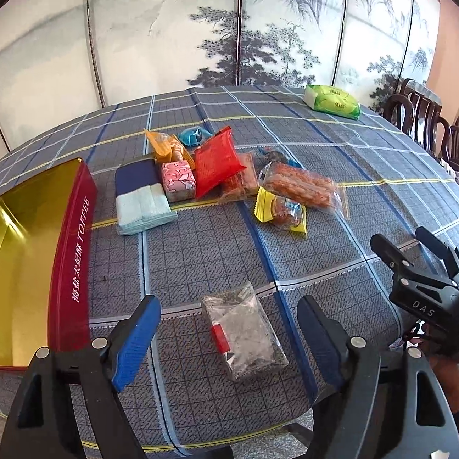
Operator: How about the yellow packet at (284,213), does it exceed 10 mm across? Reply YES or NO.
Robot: YES
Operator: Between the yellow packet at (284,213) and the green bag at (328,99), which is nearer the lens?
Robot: yellow packet
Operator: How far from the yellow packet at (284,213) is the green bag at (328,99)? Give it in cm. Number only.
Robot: 41.9
